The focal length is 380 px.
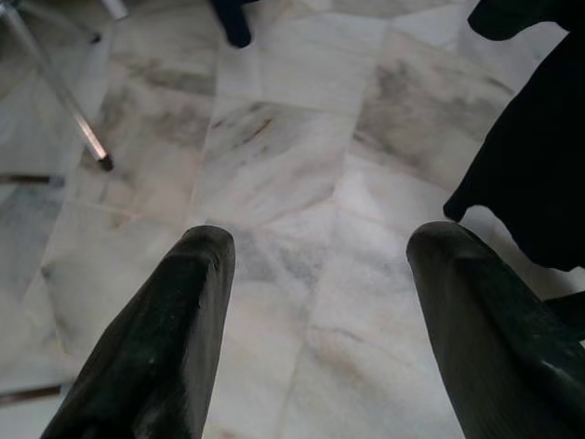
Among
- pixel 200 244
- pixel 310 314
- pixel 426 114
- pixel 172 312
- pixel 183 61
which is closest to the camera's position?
pixel 172 312

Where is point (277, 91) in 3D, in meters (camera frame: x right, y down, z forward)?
(-0.035, -0.303, 0.894)

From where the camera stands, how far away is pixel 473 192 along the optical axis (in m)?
0.560

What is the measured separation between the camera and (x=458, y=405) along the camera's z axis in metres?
0.073

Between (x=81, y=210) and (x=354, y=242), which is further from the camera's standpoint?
(x=81, y=210)

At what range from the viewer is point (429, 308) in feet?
0.292

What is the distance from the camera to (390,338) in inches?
25.36

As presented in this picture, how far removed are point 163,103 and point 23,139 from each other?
1.201 feet

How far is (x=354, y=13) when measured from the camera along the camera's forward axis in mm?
952

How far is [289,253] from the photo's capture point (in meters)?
0.732

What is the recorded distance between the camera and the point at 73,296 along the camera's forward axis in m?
0.780

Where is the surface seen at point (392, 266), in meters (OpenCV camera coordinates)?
(0.185, 0.088, 0.694)

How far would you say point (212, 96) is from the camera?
36.09 inches

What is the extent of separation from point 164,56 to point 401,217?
745 millimetres

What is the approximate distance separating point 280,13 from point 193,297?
1081 mm

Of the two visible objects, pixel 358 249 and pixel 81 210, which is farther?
pixel 81 210

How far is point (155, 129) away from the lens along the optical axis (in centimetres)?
90.0

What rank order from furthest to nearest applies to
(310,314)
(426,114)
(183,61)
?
(183,61) → (426,114) → (310,314)

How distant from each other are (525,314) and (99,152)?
3.065 ft

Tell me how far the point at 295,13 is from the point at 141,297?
1.072 metres

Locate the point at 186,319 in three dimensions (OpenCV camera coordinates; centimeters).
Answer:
(-1.7, 1.6, 6.0)

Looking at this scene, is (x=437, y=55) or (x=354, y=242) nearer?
(x=354, y=242)

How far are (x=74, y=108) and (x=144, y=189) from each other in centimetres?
22.1
